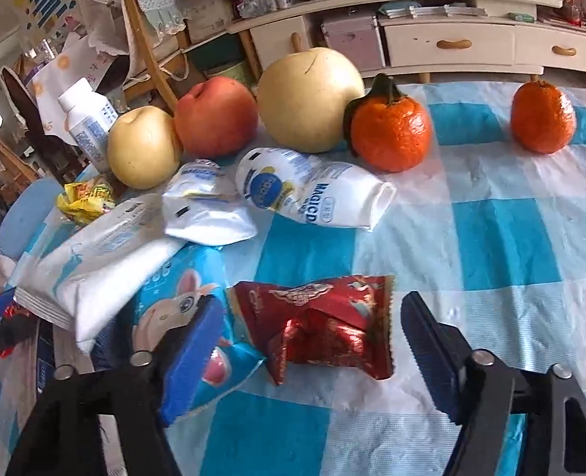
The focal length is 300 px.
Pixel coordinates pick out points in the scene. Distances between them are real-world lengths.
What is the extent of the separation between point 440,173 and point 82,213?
311 mm

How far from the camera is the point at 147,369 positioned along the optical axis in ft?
0.226

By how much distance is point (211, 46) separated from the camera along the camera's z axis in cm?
116.9

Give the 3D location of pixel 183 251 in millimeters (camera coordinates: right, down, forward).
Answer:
(-64, 8, 164)

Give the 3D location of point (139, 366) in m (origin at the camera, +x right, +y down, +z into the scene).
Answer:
(-0.044, 0.036, 0.070)

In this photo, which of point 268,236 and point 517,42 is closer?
point 268,236

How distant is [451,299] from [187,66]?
1573 millimetres

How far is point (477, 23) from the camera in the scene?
74.0 cm

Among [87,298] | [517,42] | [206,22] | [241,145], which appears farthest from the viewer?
[206,22]

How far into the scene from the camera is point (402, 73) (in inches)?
40.09

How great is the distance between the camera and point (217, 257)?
16.5cm

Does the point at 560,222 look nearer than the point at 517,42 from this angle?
Yes

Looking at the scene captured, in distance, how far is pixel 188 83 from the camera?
136.6cm

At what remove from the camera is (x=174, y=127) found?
0.817ft

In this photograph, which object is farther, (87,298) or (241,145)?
(241,145)

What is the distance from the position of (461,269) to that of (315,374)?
8.5cm

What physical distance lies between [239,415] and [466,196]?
169mm

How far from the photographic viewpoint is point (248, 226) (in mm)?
169

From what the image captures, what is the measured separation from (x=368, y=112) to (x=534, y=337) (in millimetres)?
154

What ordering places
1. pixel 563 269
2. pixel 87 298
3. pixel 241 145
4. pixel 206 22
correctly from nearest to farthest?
pixel 563 269 < pixel 87 298 < pixel 241 145 < pixel 206 22

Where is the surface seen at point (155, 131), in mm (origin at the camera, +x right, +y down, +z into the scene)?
(-125, -93, 233)

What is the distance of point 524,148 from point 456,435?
0.610 ft

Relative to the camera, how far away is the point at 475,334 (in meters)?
0.106
